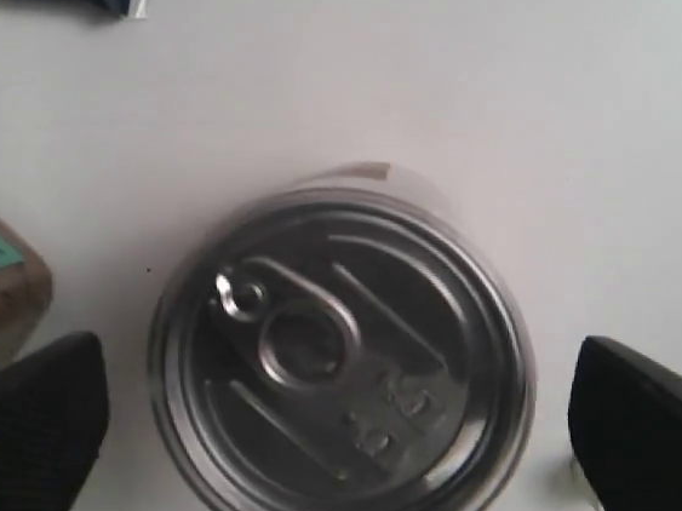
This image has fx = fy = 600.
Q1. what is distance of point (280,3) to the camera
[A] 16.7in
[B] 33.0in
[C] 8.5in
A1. C

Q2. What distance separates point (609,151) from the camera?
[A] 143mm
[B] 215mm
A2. B

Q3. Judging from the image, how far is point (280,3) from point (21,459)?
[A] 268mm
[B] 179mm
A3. B

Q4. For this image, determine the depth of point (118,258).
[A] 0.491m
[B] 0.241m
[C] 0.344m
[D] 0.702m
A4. B

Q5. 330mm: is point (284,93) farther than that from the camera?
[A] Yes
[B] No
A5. B

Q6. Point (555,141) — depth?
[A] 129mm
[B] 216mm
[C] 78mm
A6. B

